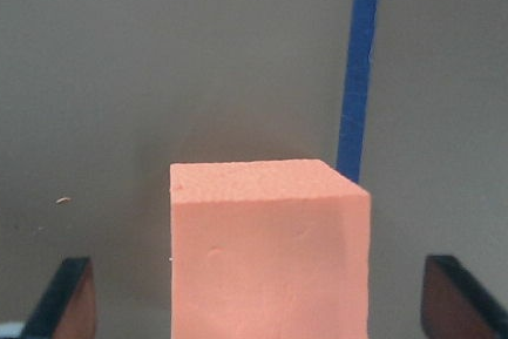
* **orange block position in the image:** <269, 284>
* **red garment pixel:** not in frame
